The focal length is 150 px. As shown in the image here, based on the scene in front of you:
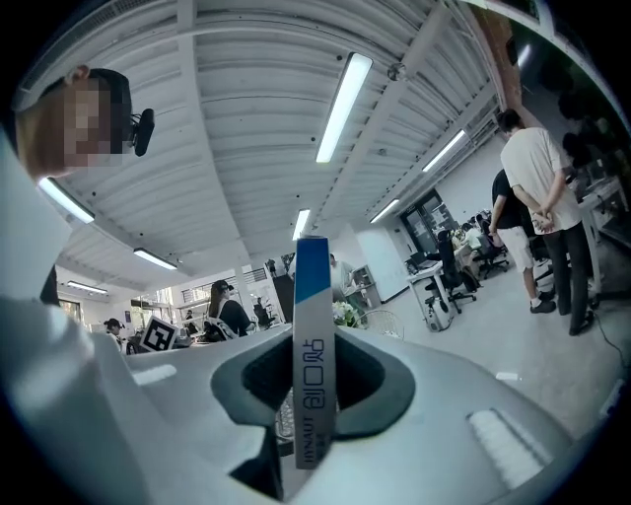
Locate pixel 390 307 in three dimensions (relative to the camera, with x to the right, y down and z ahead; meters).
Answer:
(1.972, 1.326, 3.409)

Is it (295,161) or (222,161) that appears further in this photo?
(295,161)

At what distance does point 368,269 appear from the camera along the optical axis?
430.2 cm

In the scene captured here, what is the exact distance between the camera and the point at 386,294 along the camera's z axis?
4.128 m

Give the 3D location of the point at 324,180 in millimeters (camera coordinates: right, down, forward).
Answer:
(218, -1343, 2543)

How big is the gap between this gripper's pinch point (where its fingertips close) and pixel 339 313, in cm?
75.0

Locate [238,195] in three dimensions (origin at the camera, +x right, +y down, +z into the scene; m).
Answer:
(-1.158, -0.916, 2.084)

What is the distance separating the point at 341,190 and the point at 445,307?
253.0cm

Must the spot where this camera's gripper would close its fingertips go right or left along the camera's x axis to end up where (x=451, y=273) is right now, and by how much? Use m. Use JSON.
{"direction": "right", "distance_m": 1.917}

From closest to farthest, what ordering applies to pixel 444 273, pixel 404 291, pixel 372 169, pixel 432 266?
pixel 444 273 < pixel 432 266 < pixel 372 169 < pixel 404 291

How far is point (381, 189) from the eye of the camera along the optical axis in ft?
11.783

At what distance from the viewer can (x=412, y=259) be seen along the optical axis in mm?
2194

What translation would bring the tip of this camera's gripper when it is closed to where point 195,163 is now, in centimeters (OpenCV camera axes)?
(-133.2, -110.2, 117.9)

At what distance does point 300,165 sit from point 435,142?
9.814 feet

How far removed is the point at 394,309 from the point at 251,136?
13.438ft

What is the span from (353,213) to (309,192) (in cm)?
210.8

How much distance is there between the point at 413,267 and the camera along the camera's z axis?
211.3cm

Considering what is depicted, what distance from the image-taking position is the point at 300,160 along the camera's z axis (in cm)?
190.8

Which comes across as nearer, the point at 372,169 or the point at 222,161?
the point at 222,161

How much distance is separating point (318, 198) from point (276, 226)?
120.0 centimetres

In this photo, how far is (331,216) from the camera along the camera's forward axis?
401.4 centimetres

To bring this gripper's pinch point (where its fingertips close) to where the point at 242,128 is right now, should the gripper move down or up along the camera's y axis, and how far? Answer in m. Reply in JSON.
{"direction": "up", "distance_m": 1.365}

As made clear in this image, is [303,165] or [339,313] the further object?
[303,165]

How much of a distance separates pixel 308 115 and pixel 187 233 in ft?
8.957

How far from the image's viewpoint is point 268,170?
1.870 meters

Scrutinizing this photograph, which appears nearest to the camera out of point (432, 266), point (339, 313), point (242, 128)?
point (339, 313)

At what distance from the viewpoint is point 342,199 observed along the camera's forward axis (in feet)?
11.234
